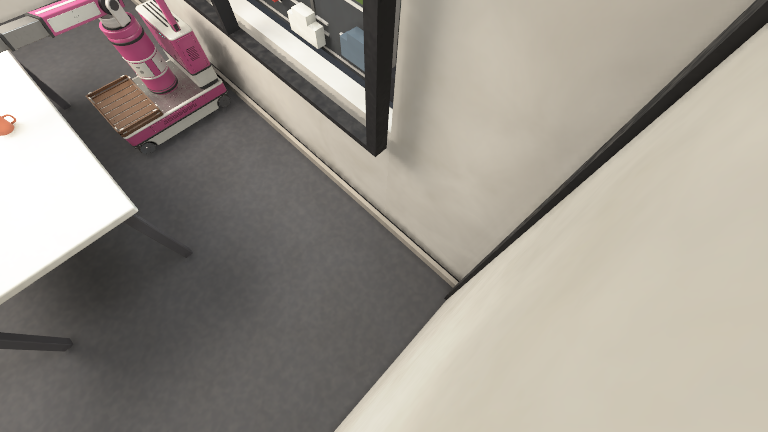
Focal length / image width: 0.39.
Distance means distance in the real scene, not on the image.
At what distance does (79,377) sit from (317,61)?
2349 millimetres

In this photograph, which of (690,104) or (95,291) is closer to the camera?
(690,104)

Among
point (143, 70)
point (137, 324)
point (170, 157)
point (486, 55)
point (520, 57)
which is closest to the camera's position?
point (520, 57)

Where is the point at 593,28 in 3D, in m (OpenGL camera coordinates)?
(0.455, 0.407, -0.686)

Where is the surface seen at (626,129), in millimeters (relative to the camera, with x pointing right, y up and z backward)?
(478, 170, -622)

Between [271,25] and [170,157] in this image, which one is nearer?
[271,25]

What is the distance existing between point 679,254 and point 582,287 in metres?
0.095

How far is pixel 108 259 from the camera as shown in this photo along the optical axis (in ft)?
7.249

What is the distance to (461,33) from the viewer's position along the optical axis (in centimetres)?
92.1

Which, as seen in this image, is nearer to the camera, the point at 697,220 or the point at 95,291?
the point at 697,220

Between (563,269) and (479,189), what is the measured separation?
3.405ft

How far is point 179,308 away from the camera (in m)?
2.086

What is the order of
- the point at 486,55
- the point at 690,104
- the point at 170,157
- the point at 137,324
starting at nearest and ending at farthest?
the point at 690,104, the point at 486,55, the point at 137,324, the point at 170,157

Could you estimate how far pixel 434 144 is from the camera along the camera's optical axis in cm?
137.2

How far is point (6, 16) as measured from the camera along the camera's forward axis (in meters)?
3.195

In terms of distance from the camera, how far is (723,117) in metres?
0.286

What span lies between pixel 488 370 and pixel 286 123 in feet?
8.768

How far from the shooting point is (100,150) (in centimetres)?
259.0

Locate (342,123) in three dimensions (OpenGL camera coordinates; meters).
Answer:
(-0.208, 0.464, -1.582)

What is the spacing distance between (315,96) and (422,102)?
0.677 m

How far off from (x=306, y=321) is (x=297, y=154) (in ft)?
4.422

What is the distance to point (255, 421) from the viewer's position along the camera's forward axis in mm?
1835

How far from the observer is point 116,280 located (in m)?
2.150
